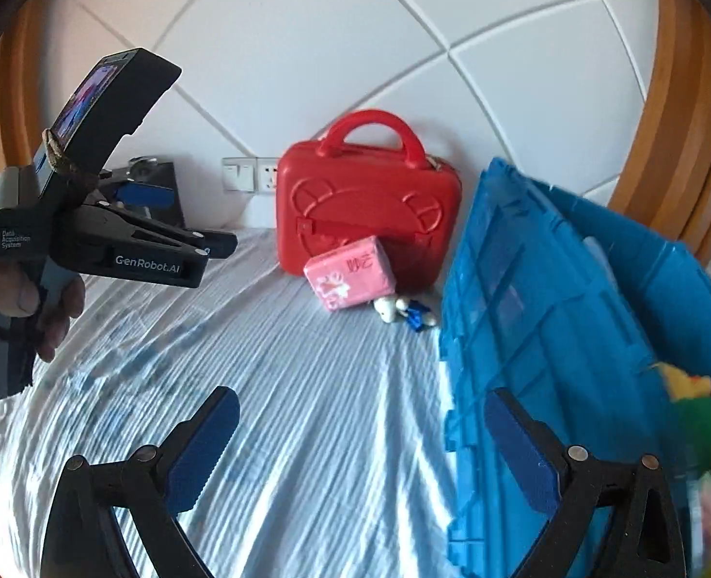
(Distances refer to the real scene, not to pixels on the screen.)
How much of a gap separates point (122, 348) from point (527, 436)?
56.4cm

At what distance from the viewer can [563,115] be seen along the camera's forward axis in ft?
1.366

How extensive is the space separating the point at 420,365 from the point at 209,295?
39.4 centimetres

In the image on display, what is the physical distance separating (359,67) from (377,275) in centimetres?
36.6

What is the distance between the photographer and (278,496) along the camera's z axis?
284 millimetres

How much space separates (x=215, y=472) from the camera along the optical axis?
0.292m

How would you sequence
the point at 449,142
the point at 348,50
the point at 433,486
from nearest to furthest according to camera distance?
the point at 433,486
the point at 348,50
the point at 449,142

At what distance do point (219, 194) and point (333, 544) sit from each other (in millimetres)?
656

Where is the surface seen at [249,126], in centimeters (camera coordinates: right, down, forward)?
(-20.4, -31.2, 48.8)

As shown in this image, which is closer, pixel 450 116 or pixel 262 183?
pixel 450 116

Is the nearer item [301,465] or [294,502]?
[294,502]

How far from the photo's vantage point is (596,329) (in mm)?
103

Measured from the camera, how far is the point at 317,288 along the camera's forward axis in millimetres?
444

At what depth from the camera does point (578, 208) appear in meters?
0.270

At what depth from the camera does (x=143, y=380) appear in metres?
0.364

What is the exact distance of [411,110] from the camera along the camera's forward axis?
46.4 centimetres

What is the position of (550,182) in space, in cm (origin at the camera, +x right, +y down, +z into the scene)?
(42.0, -23.8, 52.0)

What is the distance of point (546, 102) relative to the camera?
0.407 meters

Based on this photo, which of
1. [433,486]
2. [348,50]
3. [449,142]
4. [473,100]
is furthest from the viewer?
[449,142]

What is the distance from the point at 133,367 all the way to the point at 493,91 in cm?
78.1

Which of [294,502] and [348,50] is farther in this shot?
[348,50]

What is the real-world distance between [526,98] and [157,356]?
795 millimetres

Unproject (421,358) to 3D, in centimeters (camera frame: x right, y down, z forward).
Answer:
(10.4, 10.9, 45.5)
